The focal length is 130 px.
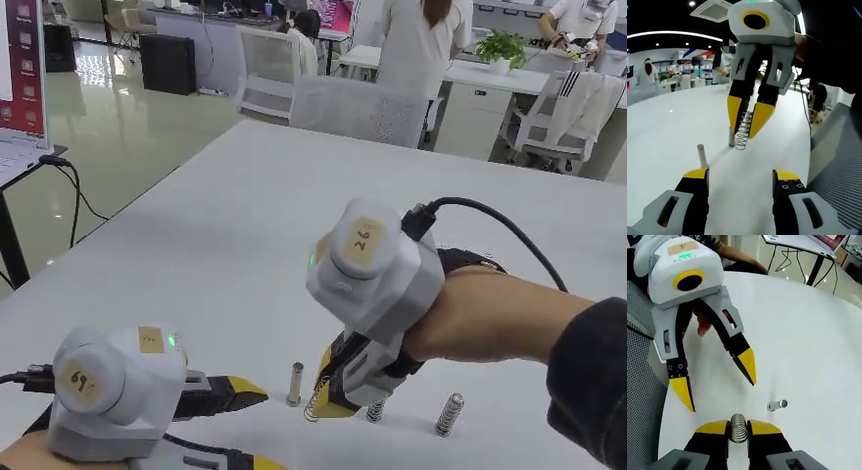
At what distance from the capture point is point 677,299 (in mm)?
112

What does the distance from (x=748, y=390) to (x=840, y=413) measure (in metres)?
0.214

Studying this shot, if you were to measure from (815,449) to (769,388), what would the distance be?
0.512 feet

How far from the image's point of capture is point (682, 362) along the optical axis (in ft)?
0.437

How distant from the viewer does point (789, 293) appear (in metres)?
0.370

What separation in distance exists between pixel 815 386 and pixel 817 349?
0.091m

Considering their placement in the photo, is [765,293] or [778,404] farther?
[765,293]

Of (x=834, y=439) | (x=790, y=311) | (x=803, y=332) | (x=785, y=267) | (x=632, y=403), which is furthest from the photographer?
(x=785, y=267)

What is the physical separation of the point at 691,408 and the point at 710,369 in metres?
0.102

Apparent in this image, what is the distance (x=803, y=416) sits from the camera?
0.206m

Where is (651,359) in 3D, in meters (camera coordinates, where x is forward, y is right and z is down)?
(0.207, -0.174, 0.010)

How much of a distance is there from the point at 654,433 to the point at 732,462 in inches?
6.76

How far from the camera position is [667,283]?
0.075 m

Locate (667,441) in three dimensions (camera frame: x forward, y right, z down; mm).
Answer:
(164, -131, 154)

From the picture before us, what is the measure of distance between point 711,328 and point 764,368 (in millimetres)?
140

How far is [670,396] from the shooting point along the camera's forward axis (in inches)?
8.08

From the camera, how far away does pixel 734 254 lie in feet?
1.898

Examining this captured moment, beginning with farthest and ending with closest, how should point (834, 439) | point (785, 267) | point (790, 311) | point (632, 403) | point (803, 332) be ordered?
1. point (785, 267)
2. point (790, 311)
3. point (803, 332)
4. point (834, 439)
5. point (632, 403)

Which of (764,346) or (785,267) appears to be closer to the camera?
(764,346)

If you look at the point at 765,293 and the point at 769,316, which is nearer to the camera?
the point at 769,316

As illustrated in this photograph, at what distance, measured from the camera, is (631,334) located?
15.9 centimetres

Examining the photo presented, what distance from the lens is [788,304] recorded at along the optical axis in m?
0.341

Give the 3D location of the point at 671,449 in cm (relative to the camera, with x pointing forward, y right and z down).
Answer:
(15.7, -12.5, 16.7)
